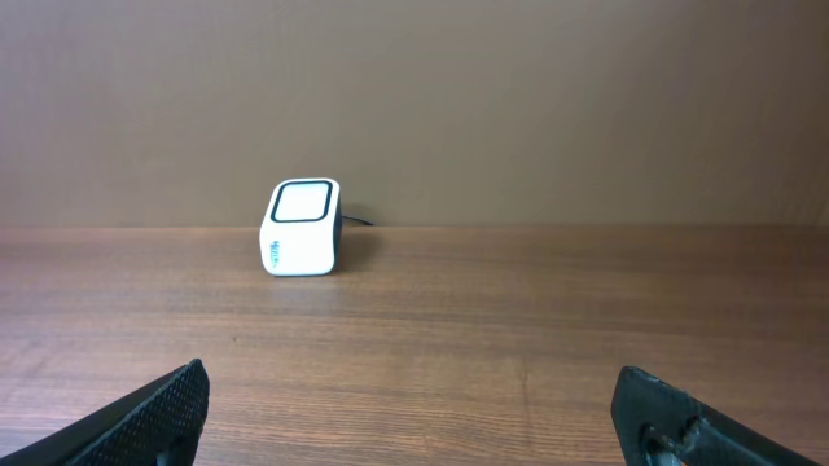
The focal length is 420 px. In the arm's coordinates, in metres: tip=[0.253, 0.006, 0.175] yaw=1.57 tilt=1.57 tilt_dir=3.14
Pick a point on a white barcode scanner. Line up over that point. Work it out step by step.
White barcode scanner: at (301, 231)
Spot straight below the gripper: below the picture
Offset right in the picture: about -0.137 m
Offset up in the picture: about 0.386 m
Picture right, in the arm's axes = (cos(yaw), sin(yaw)) = (cos(1.57), sin(1.57)) = (0.001, 1.000)
Picture up, in the arm's axes = (-sin(yaw), cos(yaw)) = (-1.000, 0.001)
Move = offset right * picture right + offset up * picture up = -0.137 * (0.001, 1.000) + 0.386 * (-1.000, 0.001) = (-0.386, -0.137) m
Target = tip + move = (0.253, 0.006) + (-0.386, -0.137) = (-0.133, -0.131) m
Length of the move = sqrt((-0.386)^2 + (-0.137)^2) = 0.410 m
Lined up already (within 0.02 m)? 0.410 >= 0.02, so no
